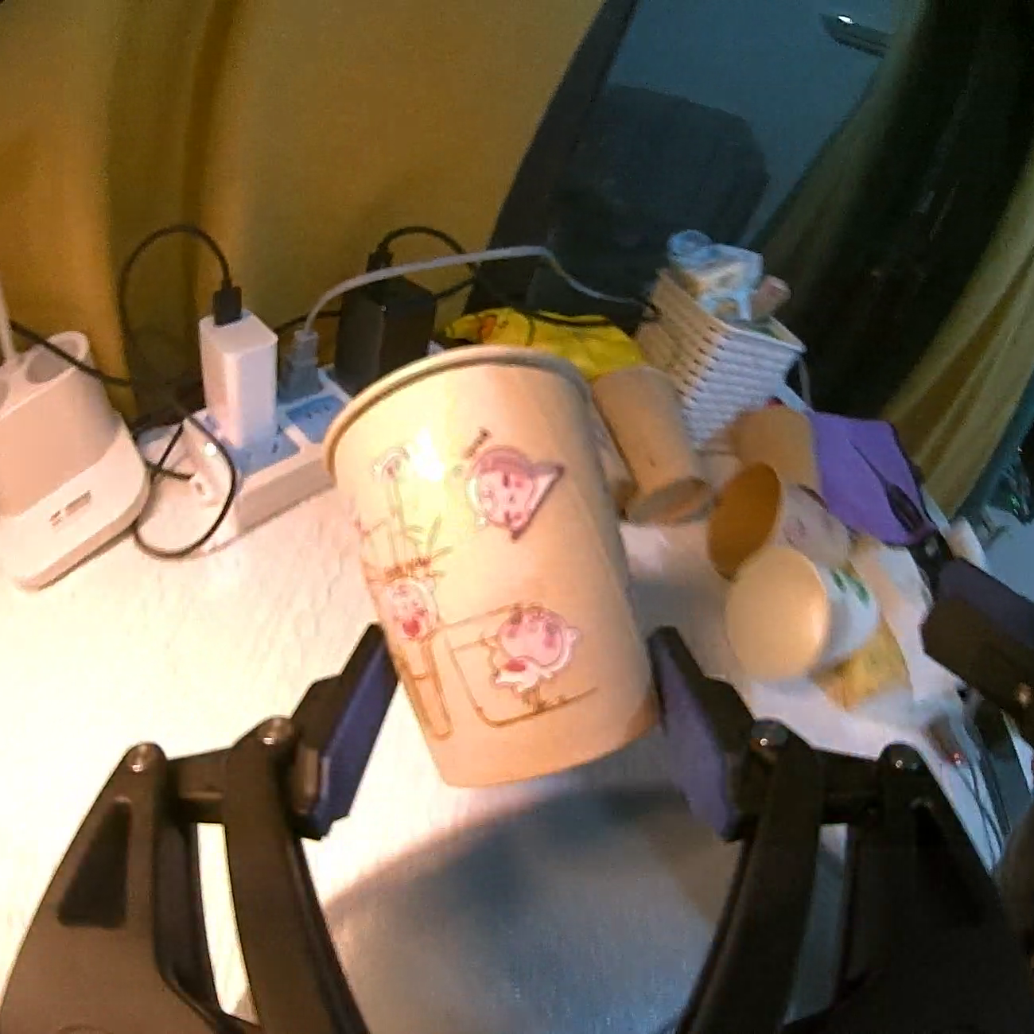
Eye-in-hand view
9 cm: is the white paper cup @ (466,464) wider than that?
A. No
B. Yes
A
